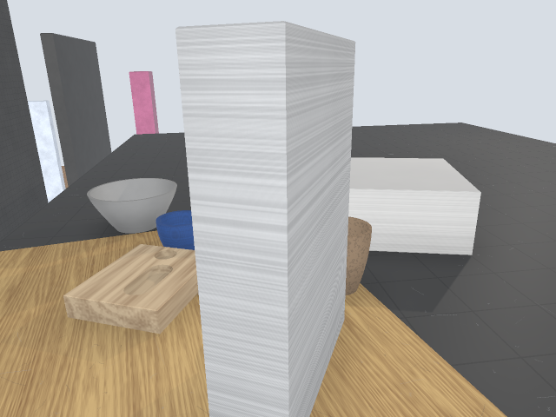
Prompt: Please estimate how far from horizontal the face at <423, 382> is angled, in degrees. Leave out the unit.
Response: 0

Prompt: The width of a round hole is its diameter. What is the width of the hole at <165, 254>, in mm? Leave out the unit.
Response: 22

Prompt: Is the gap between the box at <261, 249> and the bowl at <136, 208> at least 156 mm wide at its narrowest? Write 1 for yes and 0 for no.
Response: 1

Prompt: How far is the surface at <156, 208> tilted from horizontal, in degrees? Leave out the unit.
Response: 62

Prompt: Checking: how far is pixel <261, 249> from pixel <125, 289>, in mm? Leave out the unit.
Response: 224

